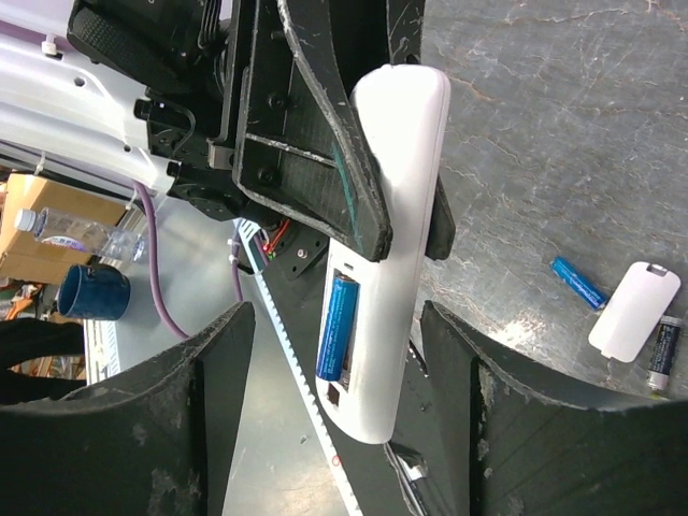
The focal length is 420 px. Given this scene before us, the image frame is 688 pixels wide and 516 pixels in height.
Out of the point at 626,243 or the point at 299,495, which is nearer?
the point at 626,243

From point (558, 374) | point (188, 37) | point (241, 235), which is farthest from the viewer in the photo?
point (241, 235)

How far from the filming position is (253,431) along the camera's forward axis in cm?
44.9

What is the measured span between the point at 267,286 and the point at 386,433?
1.137ft

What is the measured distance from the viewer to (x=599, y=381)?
0.859 ft

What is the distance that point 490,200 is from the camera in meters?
0.339

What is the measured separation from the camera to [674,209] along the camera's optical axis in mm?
258

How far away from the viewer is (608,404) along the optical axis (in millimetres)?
60

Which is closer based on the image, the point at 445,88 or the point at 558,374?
the point at 558,374

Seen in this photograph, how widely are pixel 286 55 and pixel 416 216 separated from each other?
0.084 meters

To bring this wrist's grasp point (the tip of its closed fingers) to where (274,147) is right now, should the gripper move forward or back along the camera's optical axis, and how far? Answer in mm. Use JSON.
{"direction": "forward", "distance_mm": 27}

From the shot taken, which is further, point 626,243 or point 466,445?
point 626,243

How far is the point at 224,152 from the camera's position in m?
0.179

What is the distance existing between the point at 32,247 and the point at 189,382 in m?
0.897

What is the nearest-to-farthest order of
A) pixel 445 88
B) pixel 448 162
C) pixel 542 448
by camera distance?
1. pixel 542 448
2. pixel 445 88
3. pixel 448 162

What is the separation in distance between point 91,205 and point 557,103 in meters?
0.737

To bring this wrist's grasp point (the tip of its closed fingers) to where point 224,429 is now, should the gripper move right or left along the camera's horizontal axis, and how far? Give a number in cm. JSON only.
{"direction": "left", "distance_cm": 2.9}

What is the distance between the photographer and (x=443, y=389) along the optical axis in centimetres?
12.0

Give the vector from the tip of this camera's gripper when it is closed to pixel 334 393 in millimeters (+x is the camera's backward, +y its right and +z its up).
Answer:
(-21, -1, -37)

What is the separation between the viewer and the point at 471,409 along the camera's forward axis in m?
0.095

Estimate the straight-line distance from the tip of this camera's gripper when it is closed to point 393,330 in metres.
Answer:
0.022

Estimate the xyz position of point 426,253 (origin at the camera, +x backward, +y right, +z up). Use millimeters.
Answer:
(-146, 29, 2)

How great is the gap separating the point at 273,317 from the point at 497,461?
407 mm

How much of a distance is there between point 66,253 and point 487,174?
81.1cm

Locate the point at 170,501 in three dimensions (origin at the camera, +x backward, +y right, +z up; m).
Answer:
(-0.078, -0.032, -0.045)

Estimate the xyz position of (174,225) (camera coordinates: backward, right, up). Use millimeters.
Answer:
(-689, -275, 55)

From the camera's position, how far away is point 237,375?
126mm
